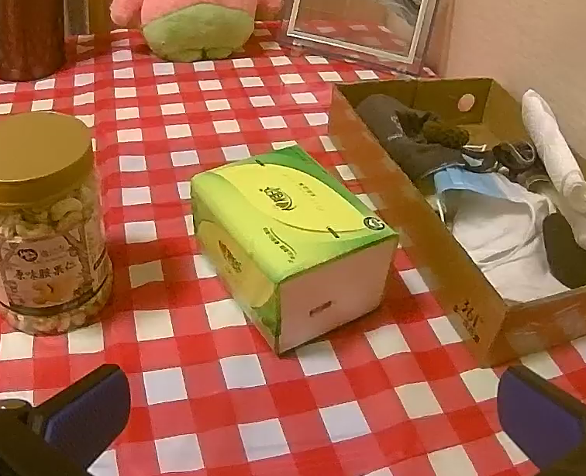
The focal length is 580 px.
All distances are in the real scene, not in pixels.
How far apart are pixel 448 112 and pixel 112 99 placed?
1.335ft

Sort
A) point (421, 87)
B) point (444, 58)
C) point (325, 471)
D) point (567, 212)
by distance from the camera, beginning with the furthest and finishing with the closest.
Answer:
point (444, 58) > point (421, 87) > point (567, 212) > point (325, 471)

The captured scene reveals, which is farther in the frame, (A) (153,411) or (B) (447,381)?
(B) (447,381)

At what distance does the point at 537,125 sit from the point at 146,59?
529 millimetres

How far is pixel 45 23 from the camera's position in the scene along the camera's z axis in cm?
67.9

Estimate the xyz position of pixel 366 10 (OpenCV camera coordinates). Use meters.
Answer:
(0.100, -0.316, 0.757)

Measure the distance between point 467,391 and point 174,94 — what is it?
0.49 meters

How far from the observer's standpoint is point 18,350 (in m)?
0.39

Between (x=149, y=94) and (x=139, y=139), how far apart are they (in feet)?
0.34

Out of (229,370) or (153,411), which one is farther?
(229,370)

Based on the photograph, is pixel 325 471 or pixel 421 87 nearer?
pixel 325 471

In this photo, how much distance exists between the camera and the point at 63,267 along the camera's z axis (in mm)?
372

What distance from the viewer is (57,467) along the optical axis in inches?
2.96

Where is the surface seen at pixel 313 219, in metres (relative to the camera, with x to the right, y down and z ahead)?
(0.014, -0.012, 0.388)

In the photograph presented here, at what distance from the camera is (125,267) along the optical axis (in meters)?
0.46

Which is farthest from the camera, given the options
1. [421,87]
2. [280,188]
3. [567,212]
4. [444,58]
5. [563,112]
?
[444,58]

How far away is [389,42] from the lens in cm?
76.2

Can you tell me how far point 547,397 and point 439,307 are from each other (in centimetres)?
34.9

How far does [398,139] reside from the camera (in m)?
0.49

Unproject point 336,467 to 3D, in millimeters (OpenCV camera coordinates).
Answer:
(26, 142, 336)

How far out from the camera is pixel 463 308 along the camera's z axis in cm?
41.6

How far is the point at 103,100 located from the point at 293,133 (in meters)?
0.24

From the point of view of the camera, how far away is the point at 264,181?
1.375 ft
